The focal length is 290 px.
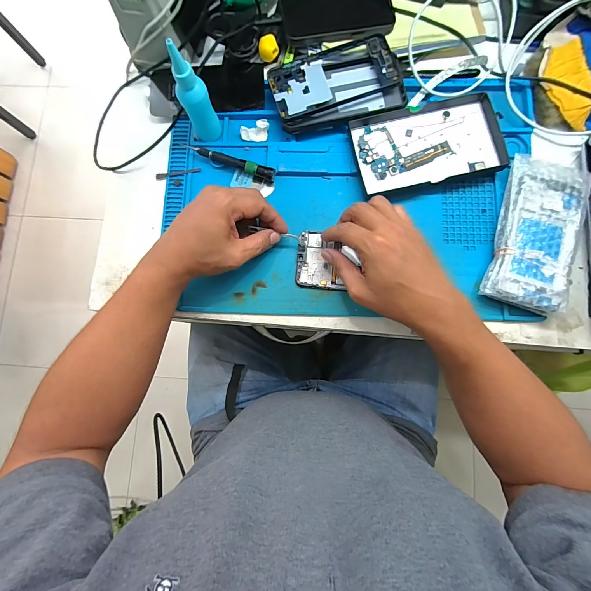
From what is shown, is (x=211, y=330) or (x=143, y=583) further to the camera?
(x=211, y=330)

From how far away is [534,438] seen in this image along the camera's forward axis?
270mm

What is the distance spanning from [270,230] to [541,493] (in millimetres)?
371

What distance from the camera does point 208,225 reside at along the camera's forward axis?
0.290 meters

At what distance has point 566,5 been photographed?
360mm

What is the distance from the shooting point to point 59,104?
52.52 inches

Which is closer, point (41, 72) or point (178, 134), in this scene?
point (178, 134)

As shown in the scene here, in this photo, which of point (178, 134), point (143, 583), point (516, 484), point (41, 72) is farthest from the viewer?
point (41, 72)

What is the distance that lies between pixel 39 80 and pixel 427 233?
2039 mm

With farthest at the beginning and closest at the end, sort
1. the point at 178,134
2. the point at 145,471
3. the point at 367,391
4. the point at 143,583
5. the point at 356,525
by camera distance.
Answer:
1. the point at 145,471
2. the point at 367,391
3. the point at 178,134
4. the point at 356,525
5. the point at 143,583

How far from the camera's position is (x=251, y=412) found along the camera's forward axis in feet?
1.274

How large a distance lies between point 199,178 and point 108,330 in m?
0.226

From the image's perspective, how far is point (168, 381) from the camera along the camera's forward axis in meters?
1.111

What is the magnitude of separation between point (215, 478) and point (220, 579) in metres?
0.091

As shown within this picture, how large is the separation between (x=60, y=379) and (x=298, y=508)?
0.256 metres

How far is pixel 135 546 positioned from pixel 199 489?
0.058 metres

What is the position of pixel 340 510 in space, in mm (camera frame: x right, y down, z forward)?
(41, 191, 256)

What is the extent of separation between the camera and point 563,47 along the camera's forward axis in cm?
37.7

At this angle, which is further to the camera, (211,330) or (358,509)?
(211,330)

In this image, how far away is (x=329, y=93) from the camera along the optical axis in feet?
1.242

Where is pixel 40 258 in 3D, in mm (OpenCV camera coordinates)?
(-1072, -157, 1218)

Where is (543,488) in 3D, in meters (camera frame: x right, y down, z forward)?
(0.230, 0.179, 0.268)

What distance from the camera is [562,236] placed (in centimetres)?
34.2
